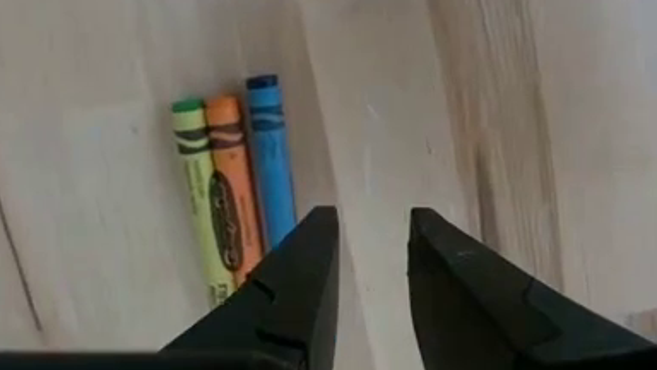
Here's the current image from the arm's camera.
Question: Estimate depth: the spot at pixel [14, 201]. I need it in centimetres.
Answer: 15.5 centimetres from the camera.

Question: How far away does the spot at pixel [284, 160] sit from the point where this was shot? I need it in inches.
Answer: That's 5.7 inches.

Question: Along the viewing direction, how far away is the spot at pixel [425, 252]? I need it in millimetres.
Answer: Roughly 91 millimetres from the viewpoint.

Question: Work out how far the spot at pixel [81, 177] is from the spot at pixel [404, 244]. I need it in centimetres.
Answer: Looks like 9.2 centimetres.

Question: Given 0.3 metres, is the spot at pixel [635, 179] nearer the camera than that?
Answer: Yes.

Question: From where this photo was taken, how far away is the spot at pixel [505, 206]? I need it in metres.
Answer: That's 0.154 metres.

